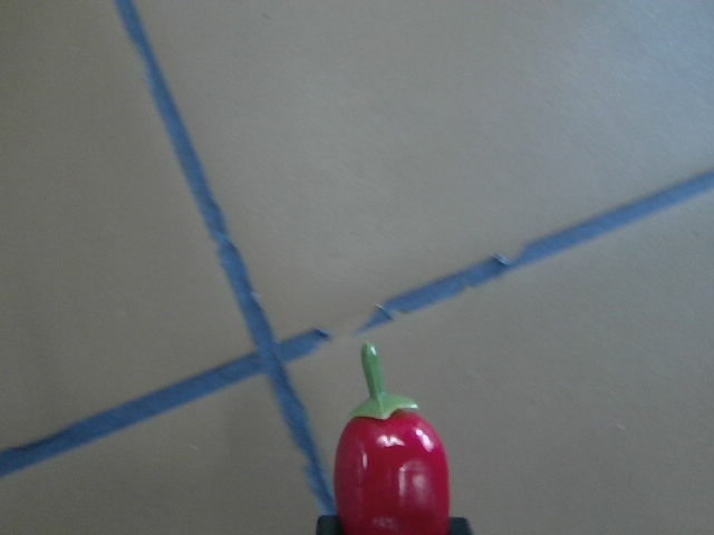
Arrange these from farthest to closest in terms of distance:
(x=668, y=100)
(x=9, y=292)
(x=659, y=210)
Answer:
1. (x=668, y=100)
2. (x=659, y=210)
3. (x=9, y=292)

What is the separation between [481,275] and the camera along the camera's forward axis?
0.840 ft

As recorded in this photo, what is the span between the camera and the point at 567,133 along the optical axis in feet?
0.965

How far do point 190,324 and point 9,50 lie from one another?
190mm

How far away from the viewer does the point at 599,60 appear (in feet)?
1.040

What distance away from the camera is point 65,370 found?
0.222 metres

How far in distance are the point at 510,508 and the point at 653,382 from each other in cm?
9.2

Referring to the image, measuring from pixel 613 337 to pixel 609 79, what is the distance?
0.162 meters

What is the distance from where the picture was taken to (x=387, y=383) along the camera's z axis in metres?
0.232

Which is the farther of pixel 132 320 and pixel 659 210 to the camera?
pixel 659 210

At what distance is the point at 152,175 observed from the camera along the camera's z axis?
0.261 meters

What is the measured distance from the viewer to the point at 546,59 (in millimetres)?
313

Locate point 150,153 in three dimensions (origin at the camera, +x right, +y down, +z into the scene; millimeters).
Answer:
(-106, -60, 265)

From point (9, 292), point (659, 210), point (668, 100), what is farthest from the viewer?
point (668, 100)

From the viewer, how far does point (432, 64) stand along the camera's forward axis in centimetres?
30.4

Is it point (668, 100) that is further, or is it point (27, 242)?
point (668, 100)

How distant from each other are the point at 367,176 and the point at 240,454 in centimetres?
14.8

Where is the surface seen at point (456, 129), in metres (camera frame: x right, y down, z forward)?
(0.055, -0.078, 0.288)

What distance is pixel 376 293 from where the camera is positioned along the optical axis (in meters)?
0.248

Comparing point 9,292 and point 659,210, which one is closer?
point 9,292

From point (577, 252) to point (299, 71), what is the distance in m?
0.180

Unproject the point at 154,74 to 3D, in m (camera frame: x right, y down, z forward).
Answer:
(-0.111, -0.108, 0.284)

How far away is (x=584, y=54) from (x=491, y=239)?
0.481ft
